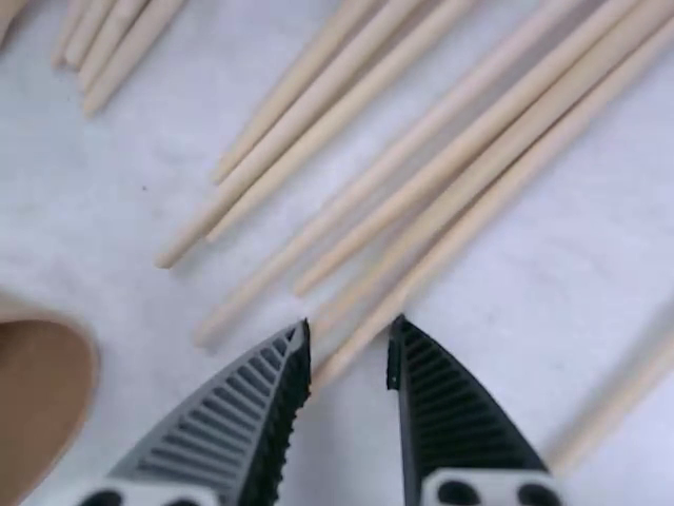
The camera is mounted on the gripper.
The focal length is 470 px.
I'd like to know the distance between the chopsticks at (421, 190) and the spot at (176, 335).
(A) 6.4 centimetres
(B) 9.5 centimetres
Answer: B
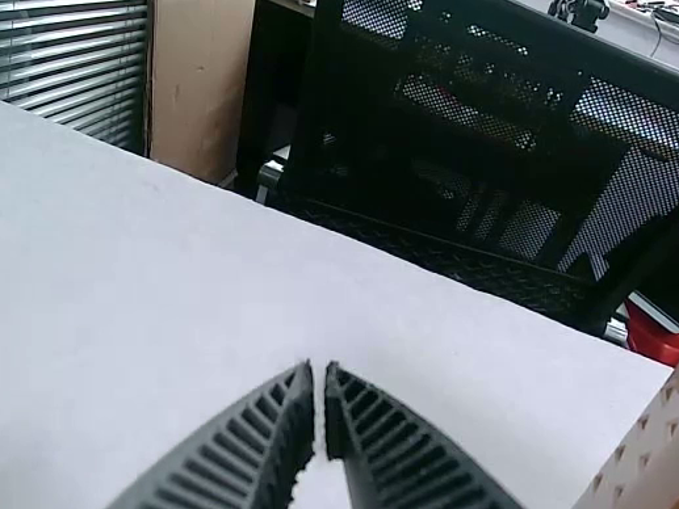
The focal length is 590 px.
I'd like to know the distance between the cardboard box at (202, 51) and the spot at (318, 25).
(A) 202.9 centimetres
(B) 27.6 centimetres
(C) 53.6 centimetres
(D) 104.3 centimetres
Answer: C
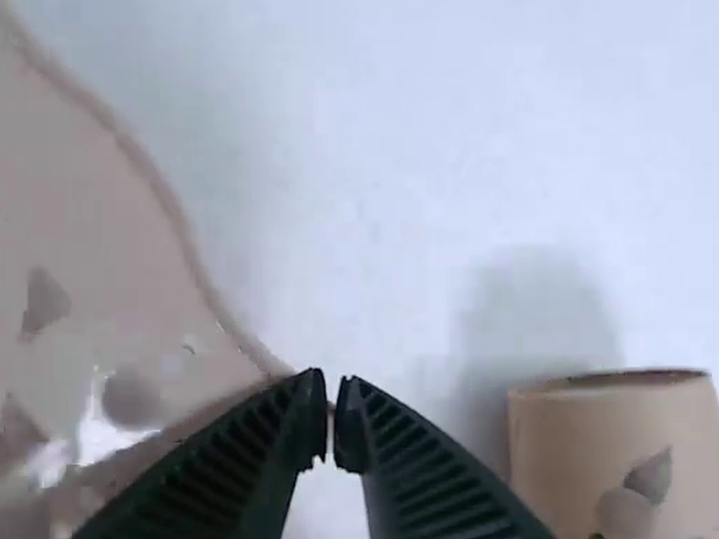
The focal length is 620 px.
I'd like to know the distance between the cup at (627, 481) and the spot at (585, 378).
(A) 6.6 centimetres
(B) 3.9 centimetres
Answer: B
